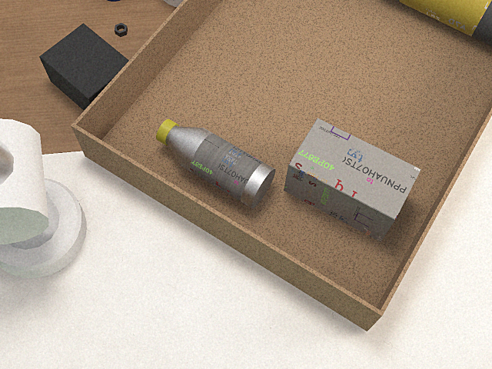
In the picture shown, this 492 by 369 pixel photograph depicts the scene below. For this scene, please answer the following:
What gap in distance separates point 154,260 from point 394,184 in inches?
11.28

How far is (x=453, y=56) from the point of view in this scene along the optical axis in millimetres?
834

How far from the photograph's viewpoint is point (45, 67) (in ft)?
2.52

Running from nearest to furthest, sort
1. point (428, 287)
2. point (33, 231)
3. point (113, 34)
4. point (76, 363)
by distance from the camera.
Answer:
point (33, 231) → point (76, 363) → point (428, 287) → point (113, 34)

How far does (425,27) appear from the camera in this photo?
0.85m

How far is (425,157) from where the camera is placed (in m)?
0.77

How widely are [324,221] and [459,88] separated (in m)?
0.27

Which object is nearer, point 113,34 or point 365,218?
point 365,218

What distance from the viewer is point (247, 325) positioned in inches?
26.53

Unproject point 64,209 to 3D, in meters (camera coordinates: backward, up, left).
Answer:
(-0.691, -0.028, 0.207)

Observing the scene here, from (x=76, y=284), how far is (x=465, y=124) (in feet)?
1.72

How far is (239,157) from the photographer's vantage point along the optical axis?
0.70 metres

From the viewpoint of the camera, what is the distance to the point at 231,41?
837 mm

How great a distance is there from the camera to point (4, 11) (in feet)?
2.80

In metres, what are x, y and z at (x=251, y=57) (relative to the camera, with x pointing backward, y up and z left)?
(-0.826, 0.174, -0.008)

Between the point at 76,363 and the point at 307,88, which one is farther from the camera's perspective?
the point at 307,88

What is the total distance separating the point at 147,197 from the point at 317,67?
0.29 metres
